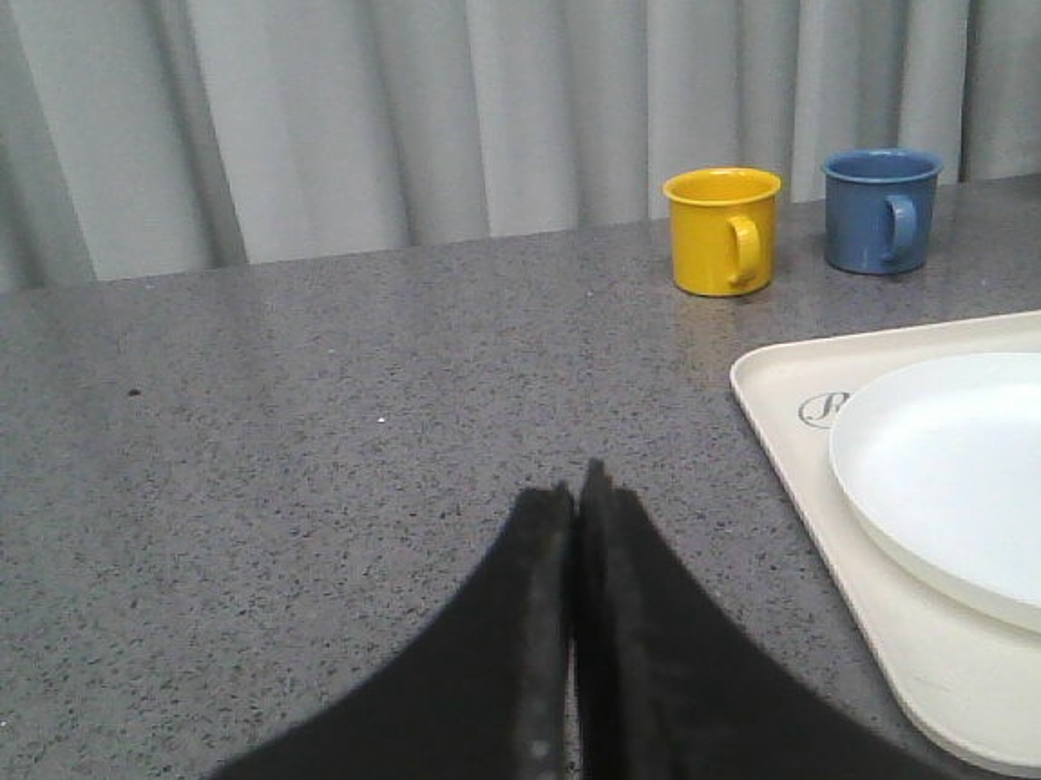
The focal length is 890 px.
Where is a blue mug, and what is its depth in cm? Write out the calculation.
Pixel: (878, 190)
Endpoints: (826, 211), (931, 211)
Size in the image = 931 − 826 = 105 px
True size ≈ 6.6 cm
Distance = focal length × true size ÷ size in the image = 890 × 6.6 ÷ 105 = 55.9 cm
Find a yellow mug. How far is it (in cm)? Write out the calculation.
Pixel: (721, 205)
Endpoints: (673, 235), (774, 229)
Size in the image = √((774 − 673)² + (235 − 229)²) = 101 px
True size ≈ 6.5 cm
Distance = focal length × true size ÷ size in the image = 890 × 6.5 ÷ 101 = 57.3 cm
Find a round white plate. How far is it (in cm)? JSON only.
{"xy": [1000, 471], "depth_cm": 38.6}
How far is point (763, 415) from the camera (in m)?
0.444
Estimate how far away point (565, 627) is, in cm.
9.0
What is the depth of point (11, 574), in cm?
38.6
